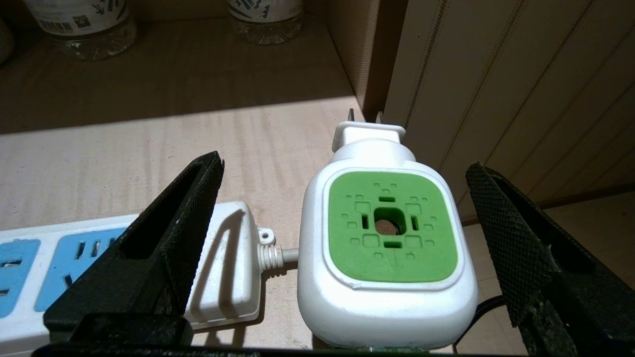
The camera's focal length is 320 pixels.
Depth check: is the point at [110, 44] in front of the point at [455, 249] from the camera's point of view? Answer yes or no.
=> no
Taking the point at [391, 225] as the closer one, how much farther is the point at [285, 133] (mm)?
=> roughly 138 millimetres
Distance of the point at [29, 310] from the lens (mm)?
=> roughly 131 millimetres
Which one is more in the foreground, the point at [229, 233] or the point at [91, 58]?
=> the point at [229, 233]
